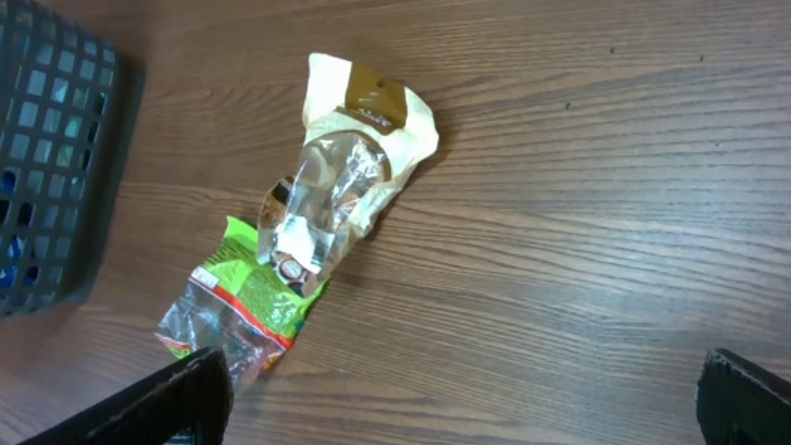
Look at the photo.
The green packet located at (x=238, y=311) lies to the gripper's left.
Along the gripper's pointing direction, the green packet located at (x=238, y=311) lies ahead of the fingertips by 12 in.
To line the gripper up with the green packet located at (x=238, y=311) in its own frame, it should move 9 in left and 9 in down.
